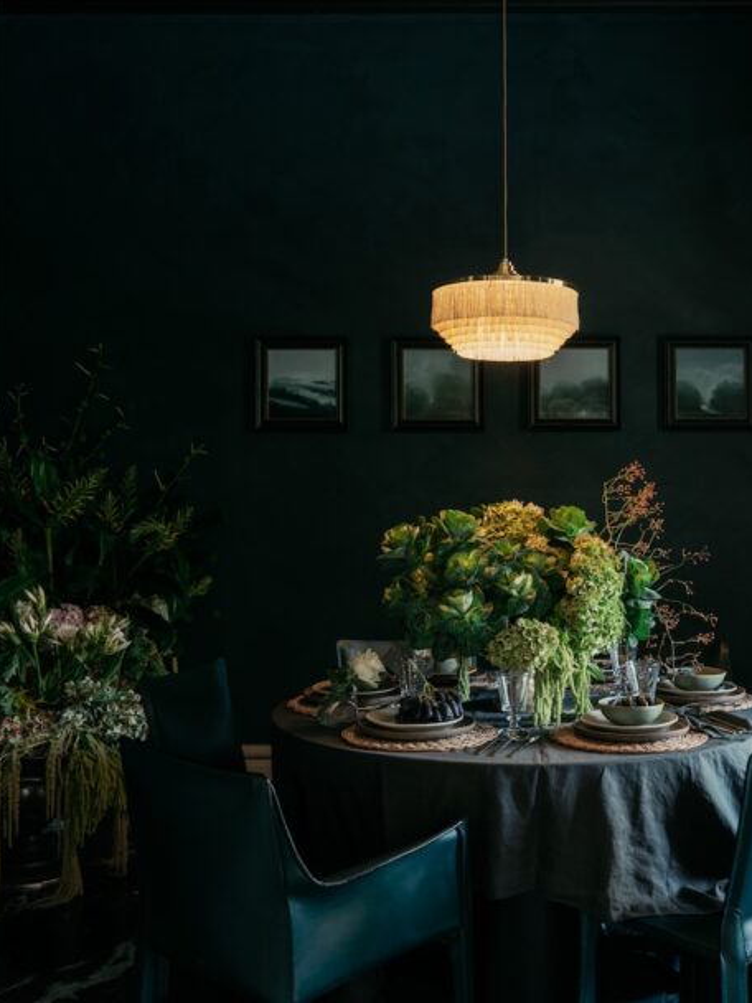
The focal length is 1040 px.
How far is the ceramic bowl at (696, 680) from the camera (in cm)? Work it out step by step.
Opposite edges: (673, 679), (725, 679)
True span ~ 14.7 cm
Apparent span = 725 - 673 = 52 px
Depth = focal length * true span / apparent span = 1040 * 14.7 / 52 = 294.0 cm
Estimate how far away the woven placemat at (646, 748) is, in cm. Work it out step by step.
Opposite edges: (551, 740), (705, 743)
True span ~ 34.6 cm
Apparent span = sqrt((705 - 551)**2 + (743 - 740)**2) = 154 px
Depth = focal length * true span / apparent span = 1040 * 34.6 / 154 = 233.7 cm
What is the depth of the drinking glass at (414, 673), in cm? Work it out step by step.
Opposite edges: (415, 650), (412, 696)
True span ~ 11.0 cm
Apparent span = sqrt((415 - 412)**2 + (696 - 650)**2) = 46 px
Depth = focal length * true span / apparent span = 1040 * 11.0 / 46 = 248.7 cm
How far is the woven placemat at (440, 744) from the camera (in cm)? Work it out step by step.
Opposite edges: (341, 739), (497, 737)
True span ~ 35.2 cm
Apparent span = sqrt((497 - 341)**2 + (739 - 737)**2) = 156 px
Depth = focal length * true span / apparent span = 1040 * 35.2 / 156 = 234.7 cm
